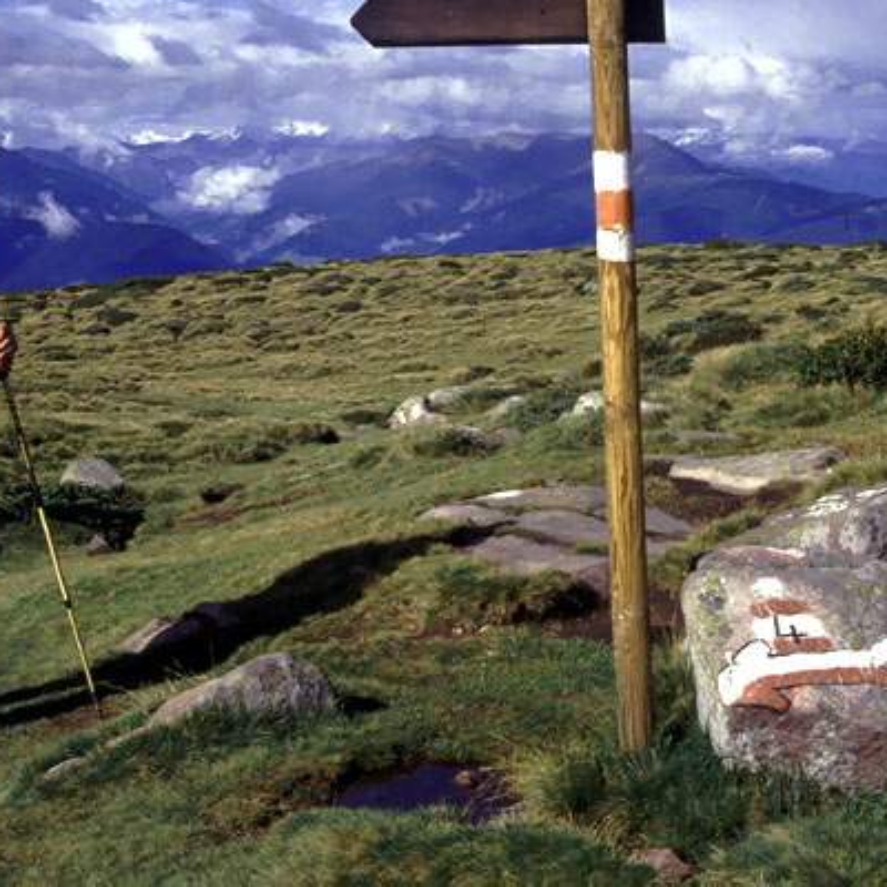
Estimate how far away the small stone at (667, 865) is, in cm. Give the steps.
Opposite edges: (642, 849), (688, 881)
Actual span ~ 21.6 cm
Span in the image = sqrt((688 - 642)**2 + (881 - 849)**2) = 56 px
Focal length ~ 1320 px
Depth = focal length * actual span / span in the image = 1320 * 21.6 / 56 = 509.1 cm
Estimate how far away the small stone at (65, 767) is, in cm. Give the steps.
Opposite edges: (42, 780), (88, 756)
Actual span ~ 27.3 cm
Span in the image = sqrt((88 - 42)**2 + (780 - 756)**2) = 52 px
Depth = focal length * actual span / span in the image = 1320 * 27.3 / 52 = 693.0 cm
